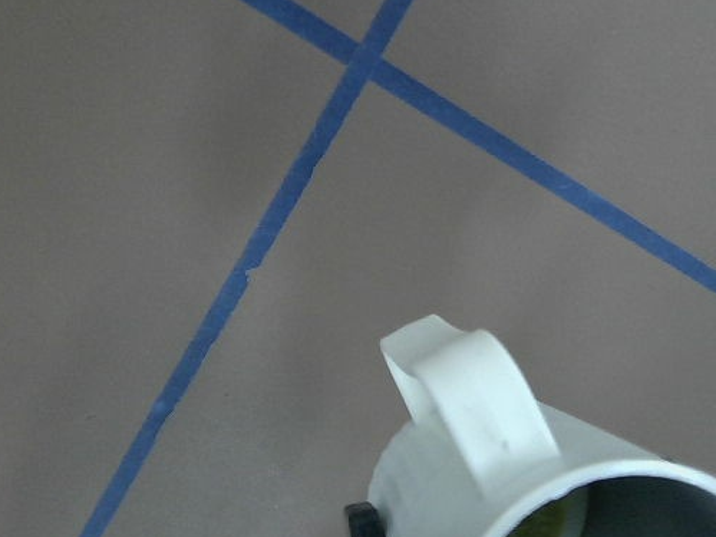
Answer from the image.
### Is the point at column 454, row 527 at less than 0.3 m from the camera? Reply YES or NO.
YES.

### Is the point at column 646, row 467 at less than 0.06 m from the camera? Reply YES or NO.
NO.

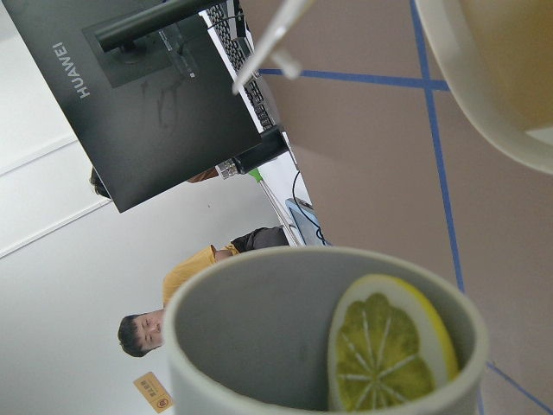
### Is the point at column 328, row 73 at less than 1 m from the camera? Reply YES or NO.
YES.

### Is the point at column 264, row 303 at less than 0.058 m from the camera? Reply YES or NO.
NO.

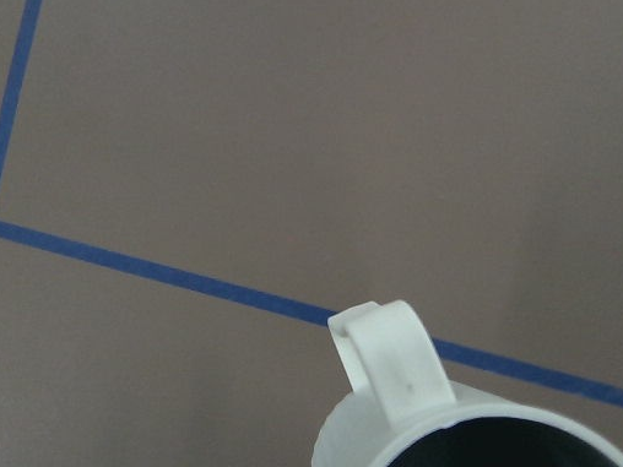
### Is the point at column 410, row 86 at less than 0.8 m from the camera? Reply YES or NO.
YES.

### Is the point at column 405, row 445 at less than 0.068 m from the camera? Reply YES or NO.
NO.

